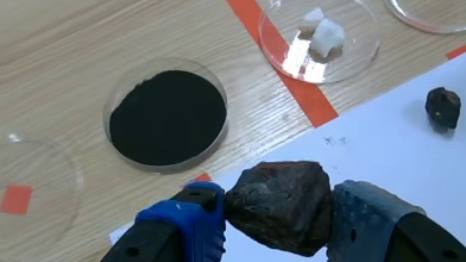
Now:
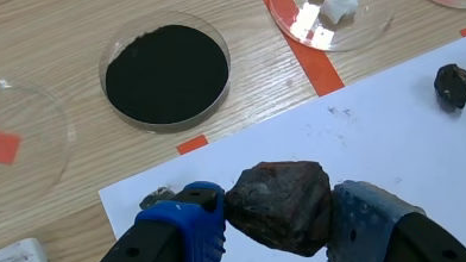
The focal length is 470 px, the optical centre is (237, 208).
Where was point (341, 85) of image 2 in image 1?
[335, 114]
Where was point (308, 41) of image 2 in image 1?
[300, 75]
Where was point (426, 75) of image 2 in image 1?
[416, 99]
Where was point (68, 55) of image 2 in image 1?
[73, 106]
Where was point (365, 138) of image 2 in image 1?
[362, 164]
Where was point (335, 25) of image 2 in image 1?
[325, 58]
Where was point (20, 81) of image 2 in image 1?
[29, 134]
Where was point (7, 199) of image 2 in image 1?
[23, 248]
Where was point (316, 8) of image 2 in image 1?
[306, 44]
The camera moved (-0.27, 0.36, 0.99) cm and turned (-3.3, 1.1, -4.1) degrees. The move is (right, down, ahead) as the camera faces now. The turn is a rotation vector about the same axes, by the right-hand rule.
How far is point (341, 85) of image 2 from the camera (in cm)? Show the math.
Same point in image 1: (335, 114)
Lens distortion: small
Corrected for the turn = (335, 114) rotated by (3.3, -1.1, 4.1) degrees = (334, 93)
Shift in y = 93 − 85 = 8 px, too small to triangulate
Estimated depth ≈ 31.8 cm
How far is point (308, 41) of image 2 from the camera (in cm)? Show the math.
Same point in image 1: (300, 75)
Lens distortion: small
Corrected for the turn = (300, 75) rotated by (3.3, -1.1, 4.1) degrees = (302, 50)
Shift in y = 50 − 41 = 9 px, too small to triangulate
Estimated depth ≈ 32.8 cm
